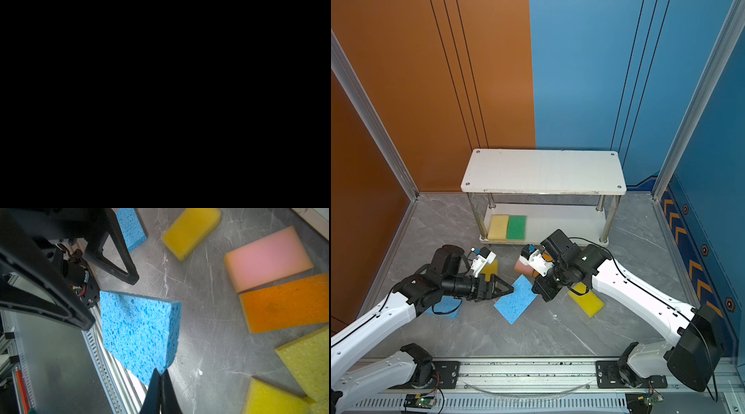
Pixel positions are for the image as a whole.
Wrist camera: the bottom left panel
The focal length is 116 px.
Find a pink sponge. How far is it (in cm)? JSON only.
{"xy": [266, 260], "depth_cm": 19.1}
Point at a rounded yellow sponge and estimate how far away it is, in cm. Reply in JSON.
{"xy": [192, 231], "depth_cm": 24.2}
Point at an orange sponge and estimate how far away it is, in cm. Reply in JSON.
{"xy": [288, 304], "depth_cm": 18.4}
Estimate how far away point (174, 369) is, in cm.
26.0
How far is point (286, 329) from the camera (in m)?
0.20
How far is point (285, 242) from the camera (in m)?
0.18
